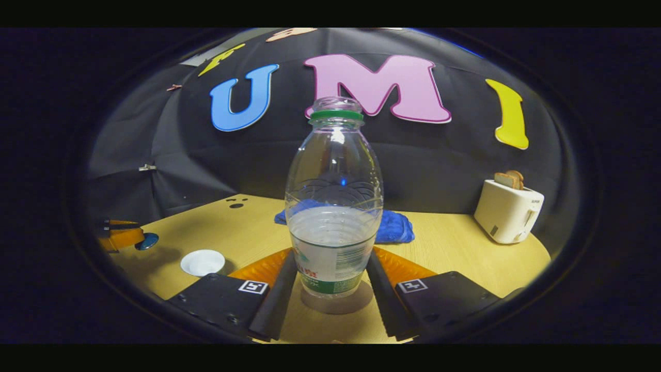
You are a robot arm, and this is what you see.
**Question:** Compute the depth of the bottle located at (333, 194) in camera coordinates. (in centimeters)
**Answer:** About 9.0 cm from the camera.

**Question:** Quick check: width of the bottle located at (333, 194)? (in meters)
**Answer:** My estimate is 0.061 m.

